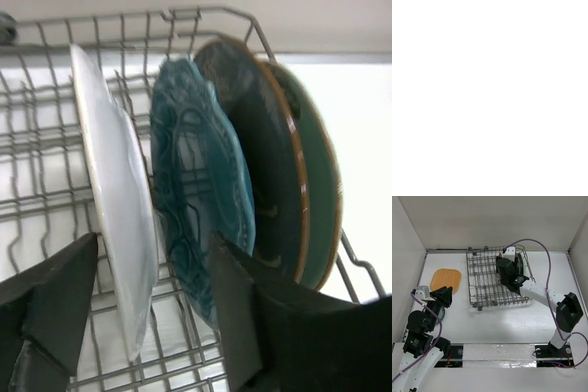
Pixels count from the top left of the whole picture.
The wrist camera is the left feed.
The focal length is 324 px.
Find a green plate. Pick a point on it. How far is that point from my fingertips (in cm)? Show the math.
Where the fingertips would meet: at (152, 240), depth ≈ 14.9 cm
Green plate: at (317, 181), depth ≈ 17.3 cm
Forward = object depth − fingertip depth = 17.3 − 14.9 = 2.4 cm
Right of the fingertips ≈ 8.8 cm
Down from the fingertips ≈ -2.9 cm
Total distance = √(forward² + right² + down²) = √(2.4² + 8.8² + (-2.9)²) = 9.6 cm
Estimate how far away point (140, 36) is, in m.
0.422
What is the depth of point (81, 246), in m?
0.123
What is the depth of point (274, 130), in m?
0.168
